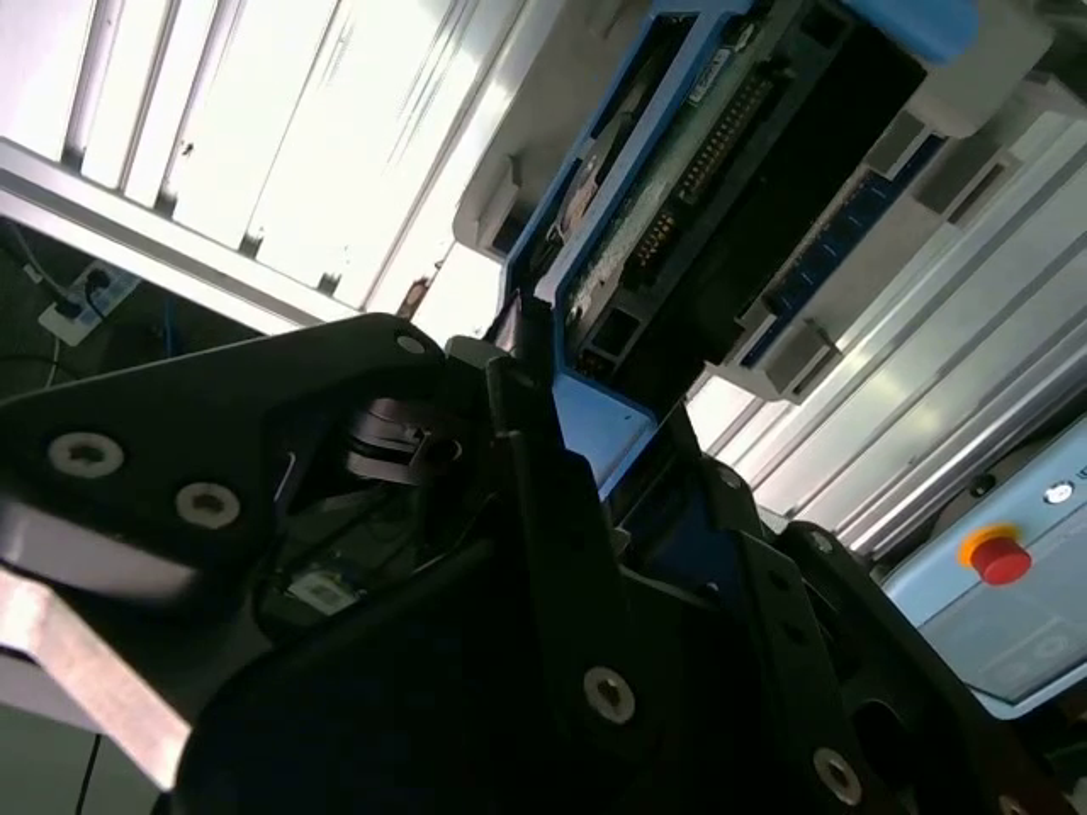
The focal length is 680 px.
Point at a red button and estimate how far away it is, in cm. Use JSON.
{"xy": [997, 554], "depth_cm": 38.8}
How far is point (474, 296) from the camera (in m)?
0.344
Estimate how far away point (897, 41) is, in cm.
10.2
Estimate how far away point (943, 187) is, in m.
0.299
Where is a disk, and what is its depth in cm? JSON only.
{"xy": [680, 189], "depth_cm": 11.9}
